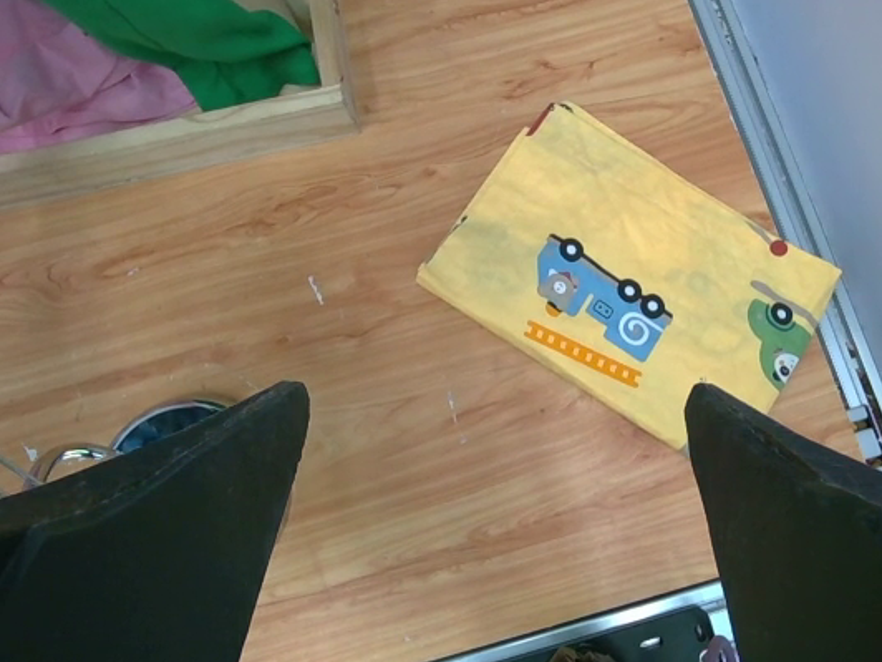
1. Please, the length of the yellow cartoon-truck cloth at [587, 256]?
Maybe 28.3 centimeters.
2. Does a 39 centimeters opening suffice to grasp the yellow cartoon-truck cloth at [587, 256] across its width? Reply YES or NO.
YES.
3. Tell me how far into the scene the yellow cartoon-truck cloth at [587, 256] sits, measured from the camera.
It's about 50.9 centimeters away.
